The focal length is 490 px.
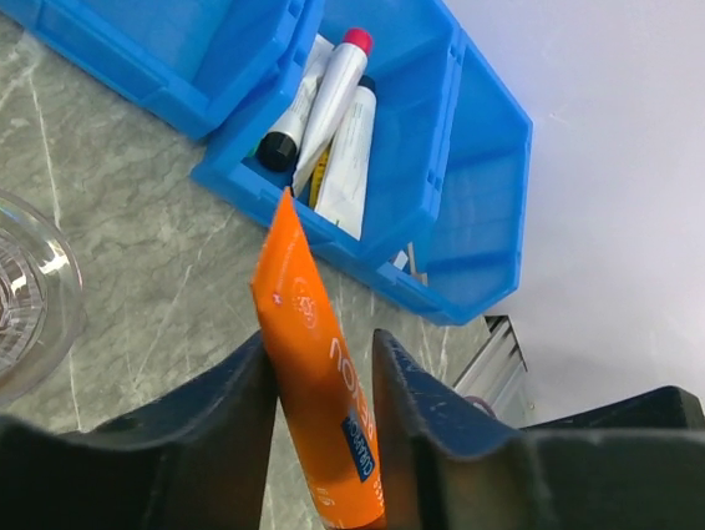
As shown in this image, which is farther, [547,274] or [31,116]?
[547,274]

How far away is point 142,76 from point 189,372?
0.196m

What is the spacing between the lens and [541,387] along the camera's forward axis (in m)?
0.697

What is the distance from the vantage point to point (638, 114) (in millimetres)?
485

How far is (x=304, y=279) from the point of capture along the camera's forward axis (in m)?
0.123

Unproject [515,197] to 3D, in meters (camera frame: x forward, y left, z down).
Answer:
(0.513, -0.169, -0.070)

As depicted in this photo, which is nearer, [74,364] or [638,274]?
[74,364]

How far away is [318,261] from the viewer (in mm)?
443

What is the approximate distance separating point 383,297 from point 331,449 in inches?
14.13

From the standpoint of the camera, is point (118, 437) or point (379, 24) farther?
point (379, 24)

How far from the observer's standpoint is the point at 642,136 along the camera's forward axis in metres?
0.490

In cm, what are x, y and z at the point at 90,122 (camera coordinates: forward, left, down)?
(31.6, 17.1, -9.2)

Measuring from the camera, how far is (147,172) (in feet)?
1.114

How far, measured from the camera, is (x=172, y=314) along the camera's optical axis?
1.110 ft

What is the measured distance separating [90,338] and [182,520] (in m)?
0.276

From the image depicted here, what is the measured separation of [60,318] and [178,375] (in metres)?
0.091

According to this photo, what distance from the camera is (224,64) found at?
1.090 ft
